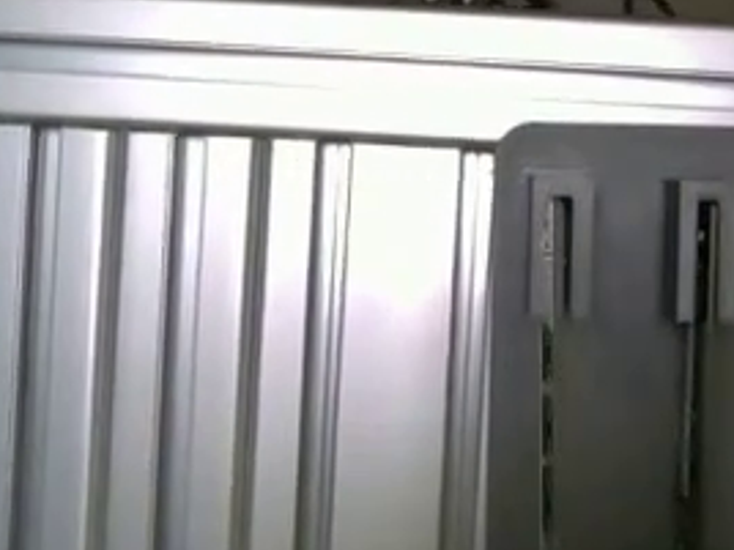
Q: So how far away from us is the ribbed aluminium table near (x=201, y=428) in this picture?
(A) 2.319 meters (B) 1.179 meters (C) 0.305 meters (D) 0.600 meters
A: C
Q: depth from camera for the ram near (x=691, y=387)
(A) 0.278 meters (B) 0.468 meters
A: A
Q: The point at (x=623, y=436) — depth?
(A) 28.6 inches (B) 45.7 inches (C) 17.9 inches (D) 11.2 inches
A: D
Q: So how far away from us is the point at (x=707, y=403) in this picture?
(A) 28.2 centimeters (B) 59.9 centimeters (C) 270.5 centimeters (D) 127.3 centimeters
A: A
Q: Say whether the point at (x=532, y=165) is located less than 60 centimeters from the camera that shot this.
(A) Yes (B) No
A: A
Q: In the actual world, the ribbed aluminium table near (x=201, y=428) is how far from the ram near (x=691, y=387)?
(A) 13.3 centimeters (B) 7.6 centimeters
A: A
